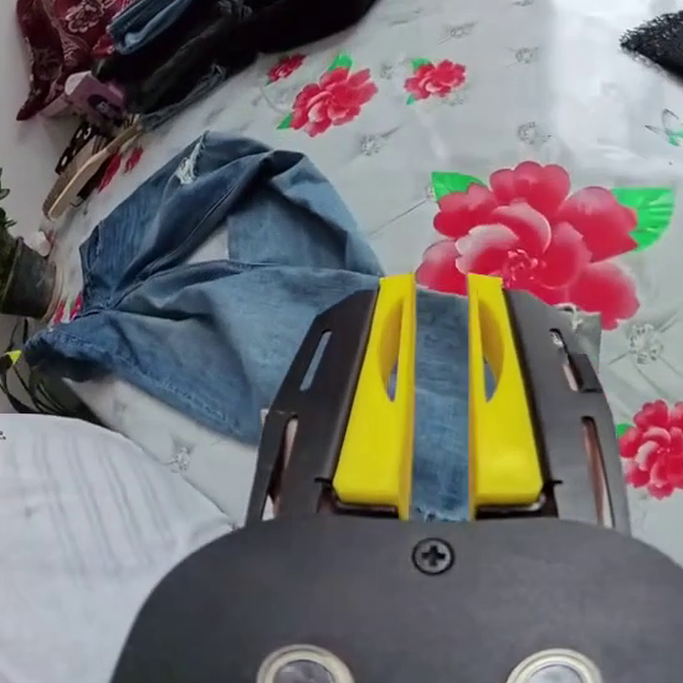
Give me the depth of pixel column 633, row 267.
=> 22.2 centimeters
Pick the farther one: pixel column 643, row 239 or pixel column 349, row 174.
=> pixel column 349, row 174
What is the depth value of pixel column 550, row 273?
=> 26.2 centimeters
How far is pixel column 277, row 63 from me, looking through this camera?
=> 54.4 centimeters
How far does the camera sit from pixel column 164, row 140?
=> 70.0 centimeters
